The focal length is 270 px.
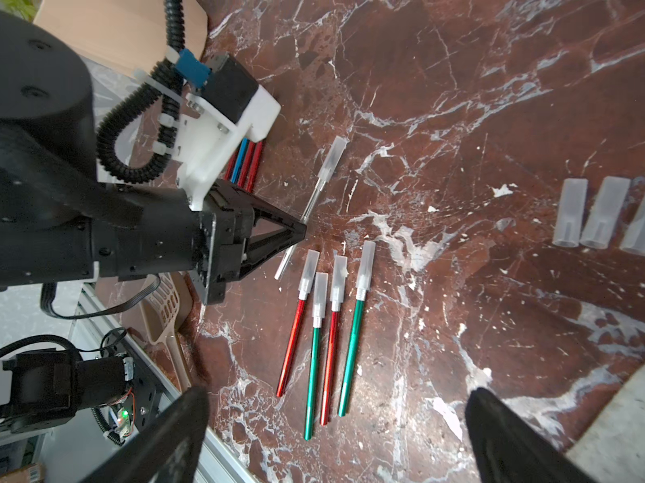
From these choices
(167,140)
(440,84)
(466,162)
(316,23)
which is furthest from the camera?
(316,23)

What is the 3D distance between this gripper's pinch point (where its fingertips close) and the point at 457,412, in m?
0.14

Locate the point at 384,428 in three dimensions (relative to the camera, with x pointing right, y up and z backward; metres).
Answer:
(0.050, -0.141, -0.216)

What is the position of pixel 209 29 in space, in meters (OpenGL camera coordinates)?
(-0.198, 0.350, -0.491)

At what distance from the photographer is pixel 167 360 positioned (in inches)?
16.08

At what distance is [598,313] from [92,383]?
57.0cm

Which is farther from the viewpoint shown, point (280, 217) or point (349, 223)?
point (349, 223)

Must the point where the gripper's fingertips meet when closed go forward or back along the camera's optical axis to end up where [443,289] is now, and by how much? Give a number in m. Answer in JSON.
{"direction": "forward", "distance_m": 0.112}

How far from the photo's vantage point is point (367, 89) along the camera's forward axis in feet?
0.91

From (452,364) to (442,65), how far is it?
232mm

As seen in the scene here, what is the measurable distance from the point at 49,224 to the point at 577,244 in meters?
0.29

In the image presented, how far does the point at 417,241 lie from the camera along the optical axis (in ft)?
0.73

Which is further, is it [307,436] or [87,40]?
[87,40]

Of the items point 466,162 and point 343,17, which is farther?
point 343,17

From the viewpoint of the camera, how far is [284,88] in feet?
1.15

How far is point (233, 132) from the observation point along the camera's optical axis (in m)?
0.18

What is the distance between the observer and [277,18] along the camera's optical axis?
1.251 ft

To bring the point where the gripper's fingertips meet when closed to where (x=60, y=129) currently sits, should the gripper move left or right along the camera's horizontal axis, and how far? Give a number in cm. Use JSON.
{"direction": "left", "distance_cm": 10.3}

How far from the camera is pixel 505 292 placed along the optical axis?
18.3 cm

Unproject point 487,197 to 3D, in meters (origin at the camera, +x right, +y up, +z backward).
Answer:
(0.124, 0.031, -0.198)

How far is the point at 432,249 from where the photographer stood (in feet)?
0.71

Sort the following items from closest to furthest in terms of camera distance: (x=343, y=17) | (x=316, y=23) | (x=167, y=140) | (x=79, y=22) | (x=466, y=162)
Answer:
(x=167, y=140), (x=466, y=162), (x=343, y=17), (x=316, y=23), (x=79, y=22)

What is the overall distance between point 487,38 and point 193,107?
0.23 meters

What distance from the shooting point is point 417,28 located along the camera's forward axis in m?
0.25

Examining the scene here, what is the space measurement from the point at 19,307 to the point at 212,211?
27.65 inches

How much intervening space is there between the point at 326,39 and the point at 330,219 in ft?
0.68

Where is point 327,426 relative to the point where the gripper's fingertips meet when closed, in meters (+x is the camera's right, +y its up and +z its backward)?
(0.000, -0.105, -0.150)
